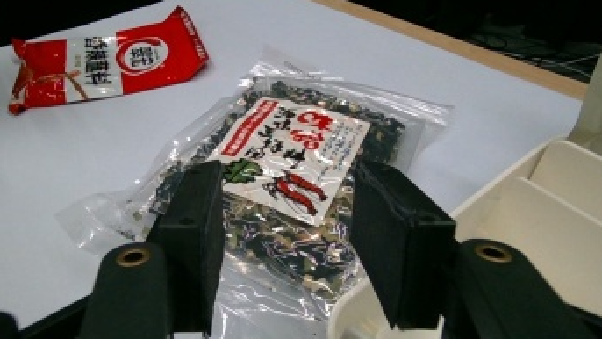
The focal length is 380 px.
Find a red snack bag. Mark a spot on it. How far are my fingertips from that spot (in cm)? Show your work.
Where the fingertips would meet: pixel (285, 185), depth ≈ 11.2 cm
Red snack bag: pixel (97, 67), depth ≈ 43.6 cm
Ahead = object depth - fingertip depth = 43.6 - 11.2 = 32.4 cm
Right of the fingertips ≈ -19.0 cm
Down from the fingertips ≈ -11.6 cm
Straight-line distance = sqrt(ahead^2 + right^2 + down^2) = sqrt(32.4^2 + (-19.0)^2 + (-11.6)^2) = 39.3 cm
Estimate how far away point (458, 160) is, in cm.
30.2
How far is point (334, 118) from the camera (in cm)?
31.9
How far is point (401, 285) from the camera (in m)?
0.074
